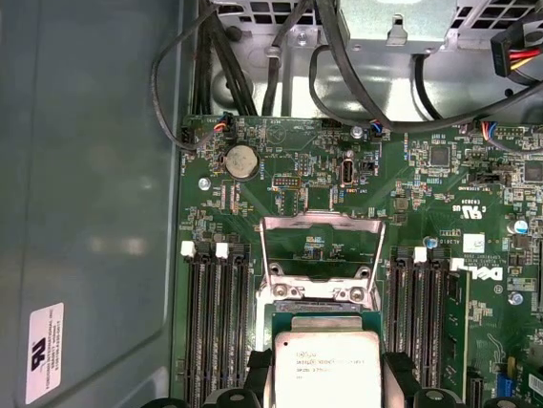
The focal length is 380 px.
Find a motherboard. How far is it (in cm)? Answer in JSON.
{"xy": [468, 212], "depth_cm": 23.2}
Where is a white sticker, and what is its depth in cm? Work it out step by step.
Position in the image: (43, 377)
Edges: (42, 395), (46, 307)
Size in pixels = sqrt((46 - 42)^2 + (395 - 307)^2) = 88 px
Real size ≈ 3.0 cm
Distance from the camera = focal length * real size / size in pixels = 380 * 3.0 / 88 = 13.0 cm
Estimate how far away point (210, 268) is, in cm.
23.2
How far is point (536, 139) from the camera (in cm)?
23.1
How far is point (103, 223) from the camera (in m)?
0.162
